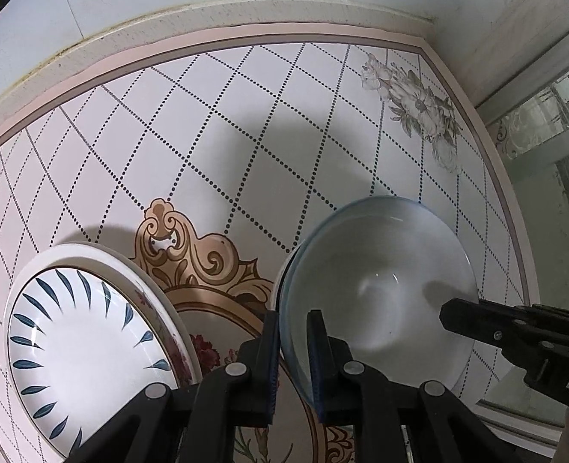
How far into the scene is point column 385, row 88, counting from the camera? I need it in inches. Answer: 10.9
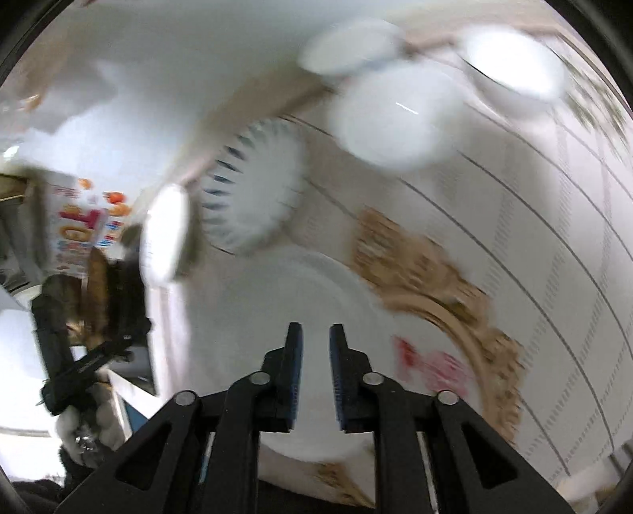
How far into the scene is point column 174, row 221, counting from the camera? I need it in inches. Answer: 16.6
